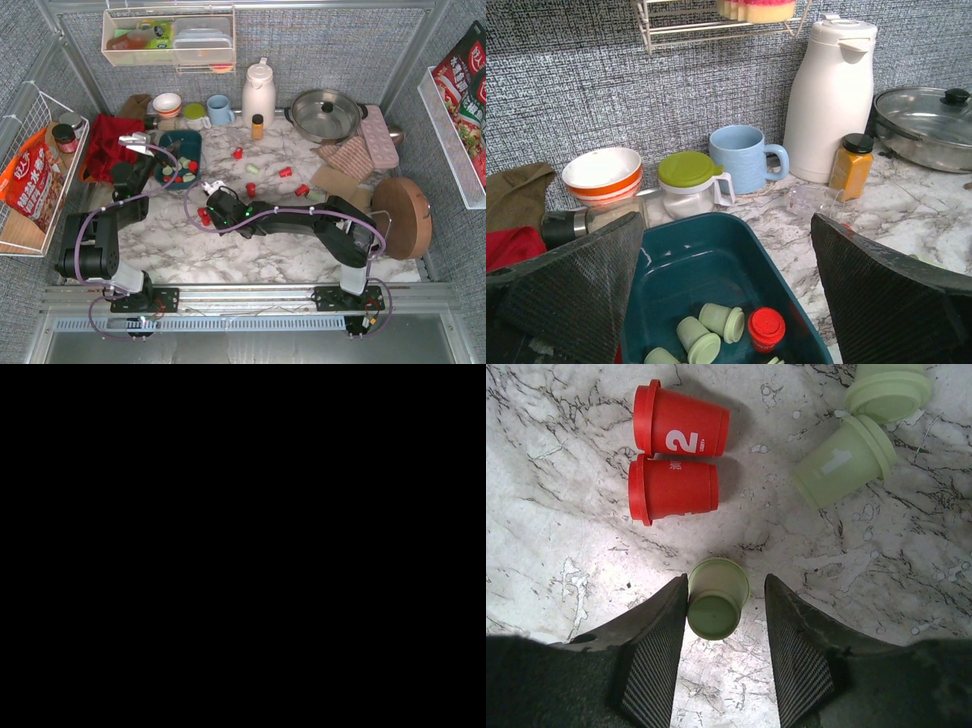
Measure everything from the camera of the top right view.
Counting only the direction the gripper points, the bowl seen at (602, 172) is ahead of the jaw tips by 24.4 centimetres.
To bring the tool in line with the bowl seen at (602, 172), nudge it left.
